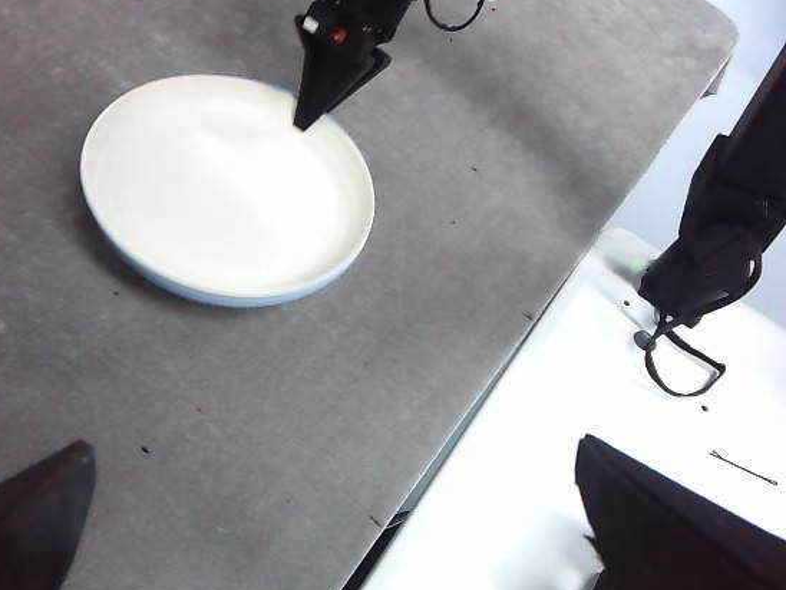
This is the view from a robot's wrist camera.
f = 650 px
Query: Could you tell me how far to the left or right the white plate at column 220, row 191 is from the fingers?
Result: Seen from the wrist camera, the white plate at column 220, row 191 is offset from the fingertips by 0.095 meters to the left.
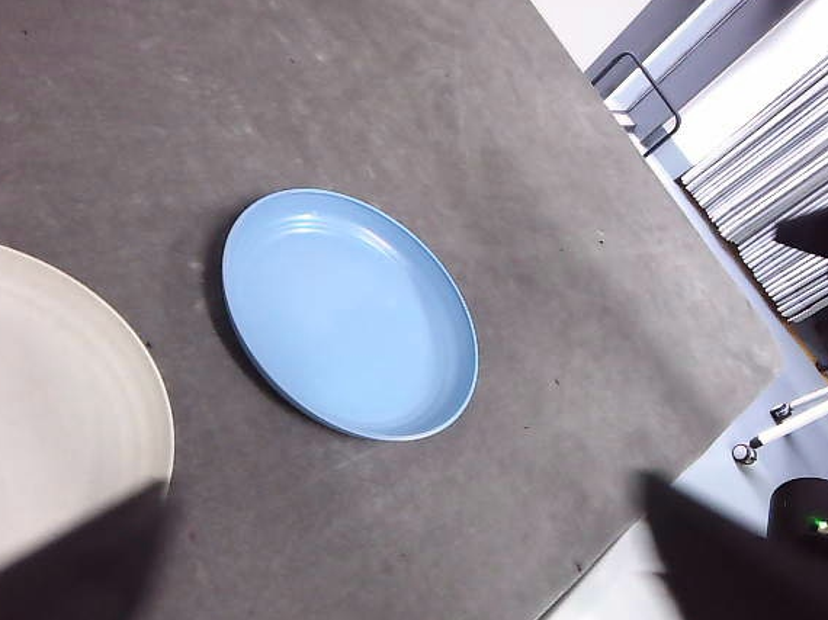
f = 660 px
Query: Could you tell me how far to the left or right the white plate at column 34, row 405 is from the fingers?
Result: Seen from the wrist camera, the white plate at column 34, row 405 is offset from the fingertips by 0.180 meters to the left.
